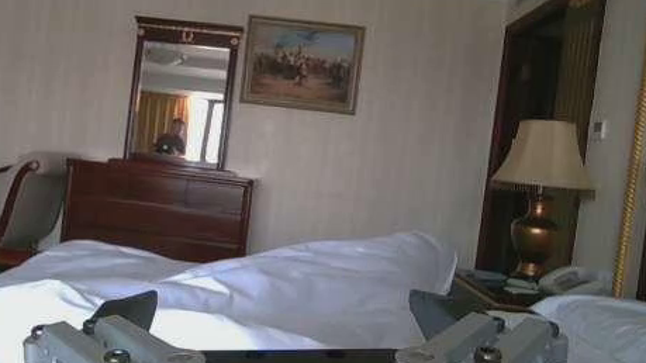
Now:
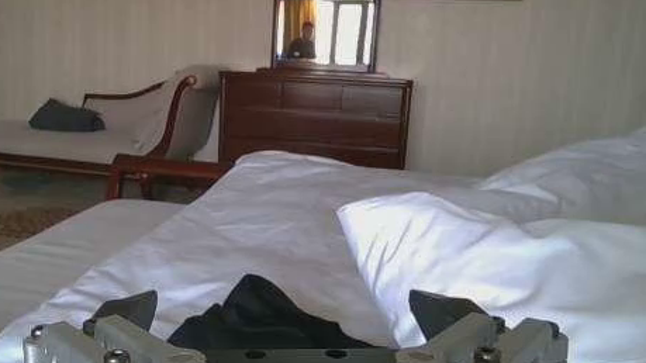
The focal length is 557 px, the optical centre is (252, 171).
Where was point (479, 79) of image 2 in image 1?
[318, 182]
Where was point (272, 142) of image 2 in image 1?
[114, 233]
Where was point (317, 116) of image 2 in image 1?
[162, 208]
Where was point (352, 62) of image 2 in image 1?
[201, 159]
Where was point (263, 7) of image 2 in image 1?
[119, 101]
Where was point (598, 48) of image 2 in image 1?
[418, 161]
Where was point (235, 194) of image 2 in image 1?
[16, 282]
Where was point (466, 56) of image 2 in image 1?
[307, 161]
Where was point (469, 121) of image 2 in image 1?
[309, 221]
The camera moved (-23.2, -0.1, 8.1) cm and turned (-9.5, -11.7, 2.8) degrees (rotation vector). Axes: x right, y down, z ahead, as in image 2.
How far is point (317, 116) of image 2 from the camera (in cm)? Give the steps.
In image 1: (162, 208)
Lens distortion: small
With the camera's turn undone = (162, 208) rotated by (9.5, 11.7, -2.8) degrees = (276, 117)
Disparity in x = 276 − 317 = -41 px
Pixels from centre = 276 − 252 = 24 px
Depth = (focal length × move right − pixels from centre × move ahead) / disparity = (557 × (-23.2) − 24 × 8.1) / (-41) = (-12922.4 − 194.4) / (-41) = -13116.8 / (-41) = 319.9 cm
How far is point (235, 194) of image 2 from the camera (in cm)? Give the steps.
In image 1: (16, 282)
Lens distortion: small
With the camera's turn undone = (16, 282) rotated by (9.5, 11.7, -2.8) degrees = (147, 192)
Disparity in x = 147 − 235 = -88 px
Pixels from centre = 147 − 252 = -105 px
Depth = (focal length × move right − pixels from centre × move ahead) / disparity = (557 × (-23.2) − (-105) × 8.1) / (-88) = (-12922.4 − (-850.5)) / (-88) = -12071.9 / (-88) = 137.2 cm
